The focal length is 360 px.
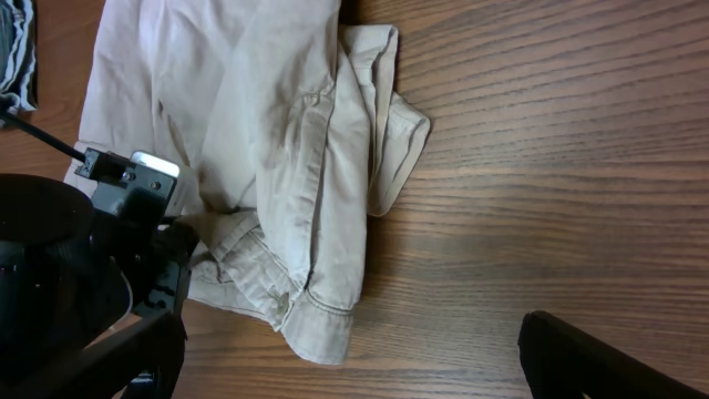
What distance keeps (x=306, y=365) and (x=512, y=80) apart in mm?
314

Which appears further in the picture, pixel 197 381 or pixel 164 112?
pixel 197 381

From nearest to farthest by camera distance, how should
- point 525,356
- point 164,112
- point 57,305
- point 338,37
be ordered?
point 525,356
point 57,305
point 338,37
point 164,112

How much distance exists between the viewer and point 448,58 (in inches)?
11.05

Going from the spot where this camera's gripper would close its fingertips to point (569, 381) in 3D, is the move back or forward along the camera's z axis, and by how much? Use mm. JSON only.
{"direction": "back", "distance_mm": 19}

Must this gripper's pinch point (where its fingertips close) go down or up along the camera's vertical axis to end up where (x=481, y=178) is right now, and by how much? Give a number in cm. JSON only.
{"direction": "up", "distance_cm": 4.9}

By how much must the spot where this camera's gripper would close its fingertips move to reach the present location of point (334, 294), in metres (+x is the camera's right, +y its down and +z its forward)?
(-0.013, 0.037, 0.173)

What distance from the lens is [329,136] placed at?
0.925 ft

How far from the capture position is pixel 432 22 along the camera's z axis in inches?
11.16

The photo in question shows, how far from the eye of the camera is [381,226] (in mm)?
312

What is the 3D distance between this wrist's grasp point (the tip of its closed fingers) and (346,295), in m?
0.178

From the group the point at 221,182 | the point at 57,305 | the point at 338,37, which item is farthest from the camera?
the point at 221,182

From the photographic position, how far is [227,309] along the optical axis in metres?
0.383

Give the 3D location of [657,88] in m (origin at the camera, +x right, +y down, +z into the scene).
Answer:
(0.197, -0.071, 0.229)

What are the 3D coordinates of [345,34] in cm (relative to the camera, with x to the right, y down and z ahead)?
(-0.5, -13.8, 30.4)

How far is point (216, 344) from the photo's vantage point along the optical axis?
402mm

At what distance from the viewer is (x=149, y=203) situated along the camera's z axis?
25.4 cm

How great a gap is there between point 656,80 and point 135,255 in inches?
14.56

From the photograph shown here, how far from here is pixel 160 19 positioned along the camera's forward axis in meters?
0.372

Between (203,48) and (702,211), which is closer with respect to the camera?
(702,211)

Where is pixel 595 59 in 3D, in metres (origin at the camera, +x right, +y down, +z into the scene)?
(0.166, -0.094, 0.242)

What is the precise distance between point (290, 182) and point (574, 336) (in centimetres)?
22.4

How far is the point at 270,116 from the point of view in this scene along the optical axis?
0.281m

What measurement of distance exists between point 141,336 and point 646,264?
0.955ft

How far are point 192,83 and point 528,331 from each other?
0.375 m

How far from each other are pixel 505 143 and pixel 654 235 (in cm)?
11.2

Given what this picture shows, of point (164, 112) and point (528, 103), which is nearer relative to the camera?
point (528, 103)
